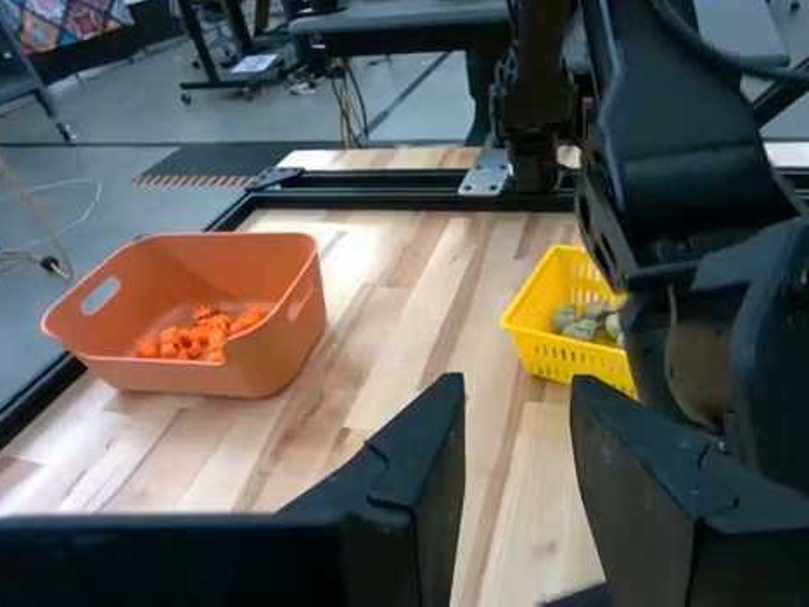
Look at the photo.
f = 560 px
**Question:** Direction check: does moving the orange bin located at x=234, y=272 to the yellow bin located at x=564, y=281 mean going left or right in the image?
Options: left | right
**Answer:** right

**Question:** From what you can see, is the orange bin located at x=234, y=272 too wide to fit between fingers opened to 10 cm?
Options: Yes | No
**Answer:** Yes

